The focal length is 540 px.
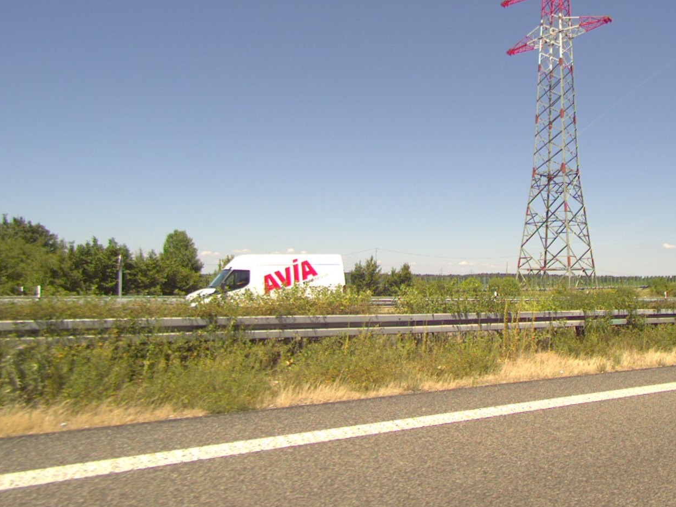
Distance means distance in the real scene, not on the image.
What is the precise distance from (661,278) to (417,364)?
7088 centimetres

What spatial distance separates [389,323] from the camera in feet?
27.8

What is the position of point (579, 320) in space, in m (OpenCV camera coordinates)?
(4.86, 1.29, 10.32)

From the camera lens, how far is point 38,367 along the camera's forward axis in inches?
236

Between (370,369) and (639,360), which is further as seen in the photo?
(639,360)

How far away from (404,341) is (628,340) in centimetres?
529

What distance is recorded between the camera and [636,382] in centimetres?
686

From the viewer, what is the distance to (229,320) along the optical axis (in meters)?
7.31

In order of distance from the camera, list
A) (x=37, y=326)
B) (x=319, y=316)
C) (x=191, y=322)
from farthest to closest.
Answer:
(x=319, y=316) > (x=191, y=322) > (x=37, y=326)

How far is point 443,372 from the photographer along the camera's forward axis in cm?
711

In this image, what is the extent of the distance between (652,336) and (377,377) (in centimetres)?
675

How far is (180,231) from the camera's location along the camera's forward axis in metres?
49.2

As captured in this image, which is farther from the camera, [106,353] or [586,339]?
[586,339]

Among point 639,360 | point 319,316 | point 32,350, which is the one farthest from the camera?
point 639,360

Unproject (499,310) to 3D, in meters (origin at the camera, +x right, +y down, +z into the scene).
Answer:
(2.87, 0.97, 9.26)

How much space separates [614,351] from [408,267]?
4386 cm

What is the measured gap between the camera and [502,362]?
8.13m

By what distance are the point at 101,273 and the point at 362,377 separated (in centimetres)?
3892

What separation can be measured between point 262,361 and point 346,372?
4.39ft

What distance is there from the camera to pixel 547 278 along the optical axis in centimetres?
6120

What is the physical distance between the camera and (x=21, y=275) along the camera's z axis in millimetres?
42940

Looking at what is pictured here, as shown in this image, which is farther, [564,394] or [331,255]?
[331,255]

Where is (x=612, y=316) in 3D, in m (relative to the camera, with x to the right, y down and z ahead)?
(5.82, 1.29, 10.81)
